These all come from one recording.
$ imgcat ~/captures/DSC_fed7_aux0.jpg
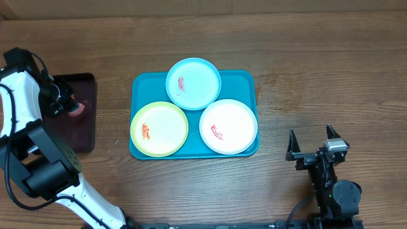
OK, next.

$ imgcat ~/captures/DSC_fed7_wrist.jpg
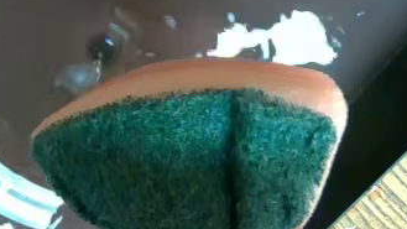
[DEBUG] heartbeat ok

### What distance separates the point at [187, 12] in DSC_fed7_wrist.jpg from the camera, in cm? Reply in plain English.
Around 14.5 centimetres.

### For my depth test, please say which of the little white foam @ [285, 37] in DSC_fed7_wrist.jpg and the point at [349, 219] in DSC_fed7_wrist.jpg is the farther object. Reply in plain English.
The point at [349, 219] in DSC_fed7_wrist.jpg.

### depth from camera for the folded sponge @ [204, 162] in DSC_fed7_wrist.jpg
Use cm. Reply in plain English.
6.5 centimetres.

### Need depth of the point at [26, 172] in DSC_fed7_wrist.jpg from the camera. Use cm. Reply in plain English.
15.5 centimetres, roughly.

